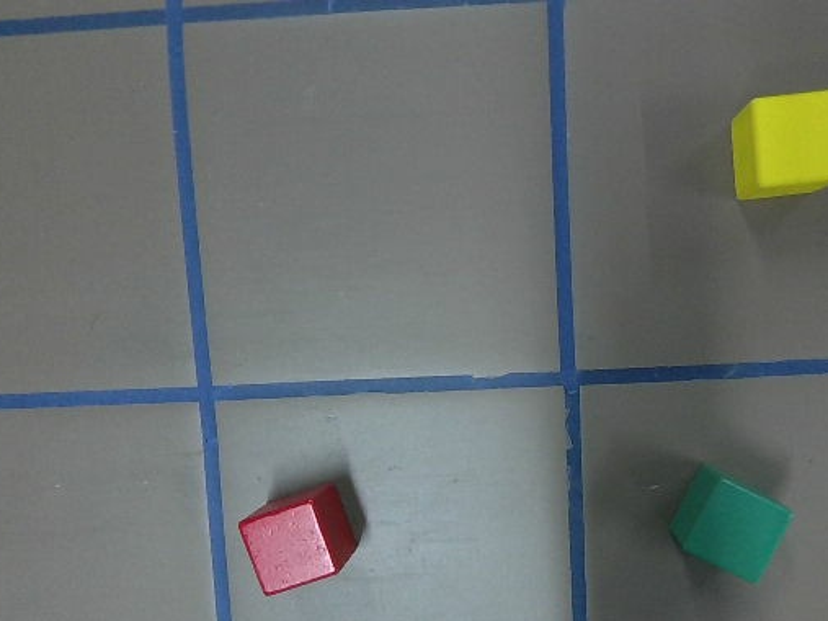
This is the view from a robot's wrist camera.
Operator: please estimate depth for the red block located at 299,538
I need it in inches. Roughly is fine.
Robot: 19 inches
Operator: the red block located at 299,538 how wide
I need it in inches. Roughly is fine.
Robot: 3 inches
